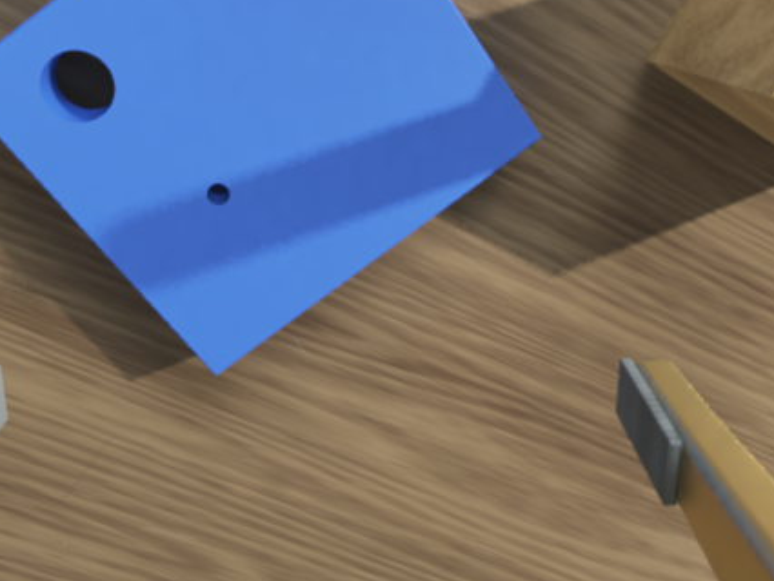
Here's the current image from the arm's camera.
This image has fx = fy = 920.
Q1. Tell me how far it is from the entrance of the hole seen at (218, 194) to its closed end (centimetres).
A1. 0.9

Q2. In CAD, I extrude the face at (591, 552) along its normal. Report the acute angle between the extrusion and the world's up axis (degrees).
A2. 0

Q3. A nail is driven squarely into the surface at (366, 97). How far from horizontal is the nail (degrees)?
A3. 90

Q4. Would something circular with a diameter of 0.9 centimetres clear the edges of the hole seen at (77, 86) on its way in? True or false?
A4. true

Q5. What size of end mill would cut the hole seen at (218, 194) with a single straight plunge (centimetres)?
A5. 0.5

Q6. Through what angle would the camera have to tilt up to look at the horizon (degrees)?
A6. 67

